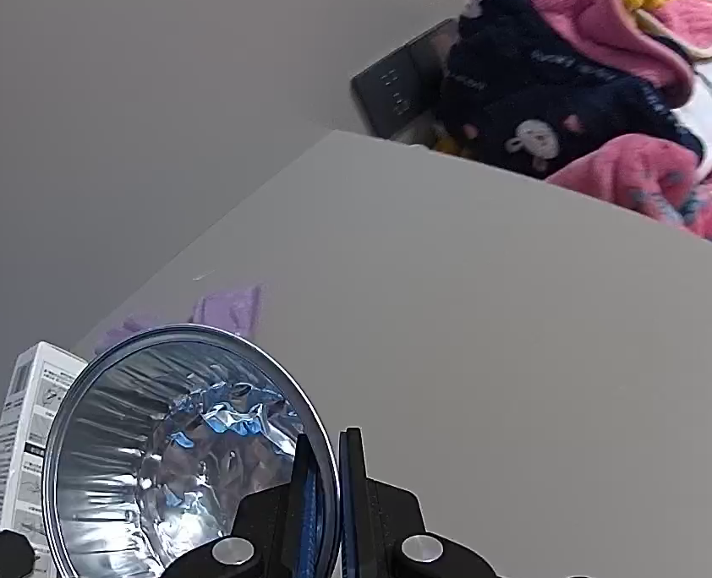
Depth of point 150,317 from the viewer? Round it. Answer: 43 centimetres
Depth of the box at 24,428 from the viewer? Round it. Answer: 17 centimetres
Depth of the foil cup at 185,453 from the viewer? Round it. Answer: 12 centimetres
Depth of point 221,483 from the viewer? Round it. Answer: 12 centimetres
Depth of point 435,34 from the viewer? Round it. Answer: 56 centimetres
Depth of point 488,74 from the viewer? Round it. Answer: 48 centimetres
